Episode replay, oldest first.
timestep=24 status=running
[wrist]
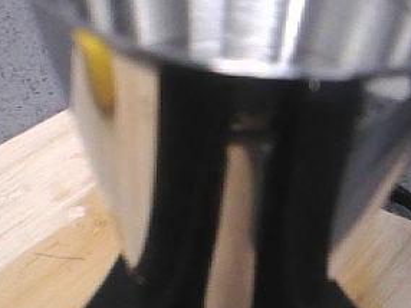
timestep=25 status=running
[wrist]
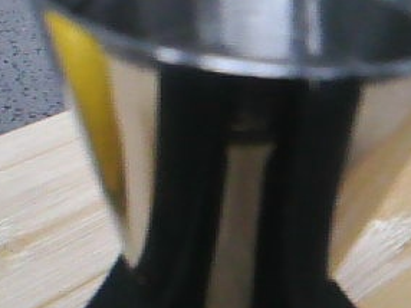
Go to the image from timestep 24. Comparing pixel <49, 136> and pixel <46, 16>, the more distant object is pixel <49, 136>.
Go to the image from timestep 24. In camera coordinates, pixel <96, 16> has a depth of 9.5 centimeters.
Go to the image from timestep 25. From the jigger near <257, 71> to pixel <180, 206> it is 1.8 centimeters.
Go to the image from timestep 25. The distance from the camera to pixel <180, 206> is 6.7 centimeters.
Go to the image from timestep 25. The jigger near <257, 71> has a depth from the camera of 5.5 centimeters.
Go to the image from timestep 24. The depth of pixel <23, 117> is 39.5 centimeters.
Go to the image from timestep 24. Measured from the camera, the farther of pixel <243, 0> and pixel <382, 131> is pixel <243, 0>.
